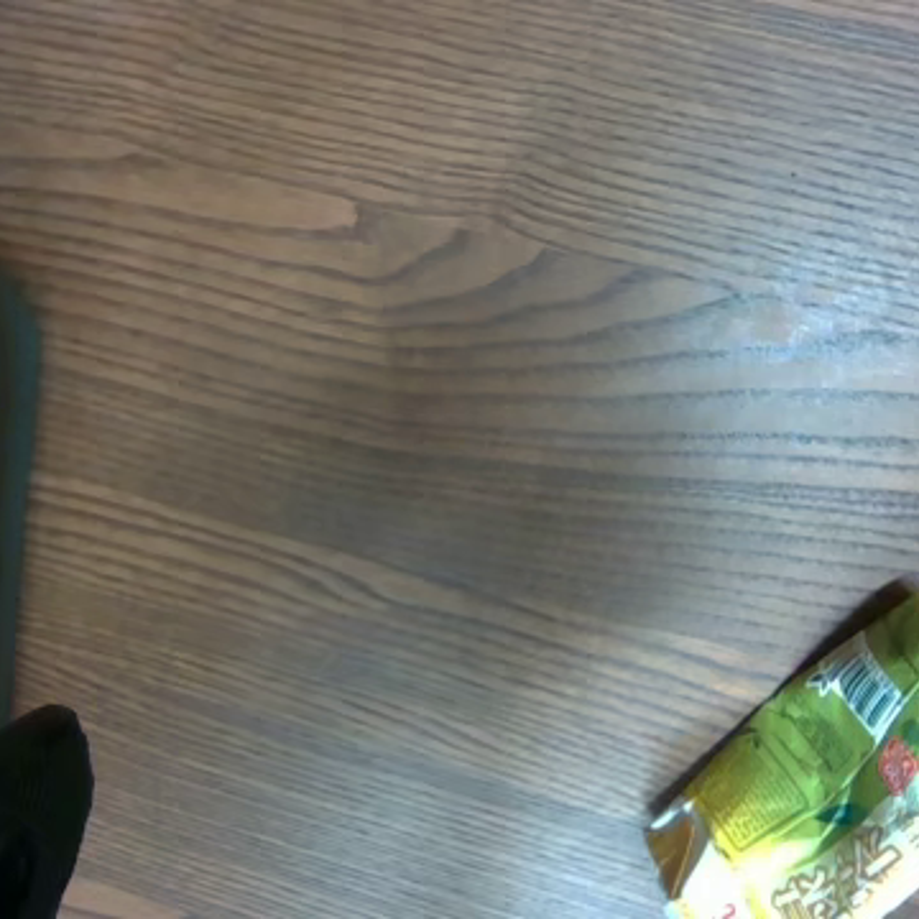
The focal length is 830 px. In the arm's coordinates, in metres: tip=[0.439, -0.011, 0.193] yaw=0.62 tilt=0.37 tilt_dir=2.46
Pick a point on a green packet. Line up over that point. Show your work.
Green packet: pixel (802, 833)
Where the gripper would land: (562, 499)
Error right in the picture ≈ 0.078 m
Error up in the picture ≈ -0.096 m
Picture right, in the arm's axes = (cos(yaw), sin(yaw)) = (cos(0.62), sin(0.62)) = (0.814, 0.581)
Picture up, in the arm's axes = (-sin(yaw), cos(yaw)) = (-0.581, 0.814)
Move = error right × picture right + error up × picture up = 0.078 × (0.814, 0.581) + (-0.096) × (-0.581, 0.814) = (0.119, -0.033) m
New position = tip + move = (0.439, -0.011) + (0.119, -0.033) = (0.558, -0.044) m
Distance to move = √(0.119² + (-0.033)²) = 0.123 m
Already lined up (within 0.02 m)? 0.123 ≥ 0.02, so no
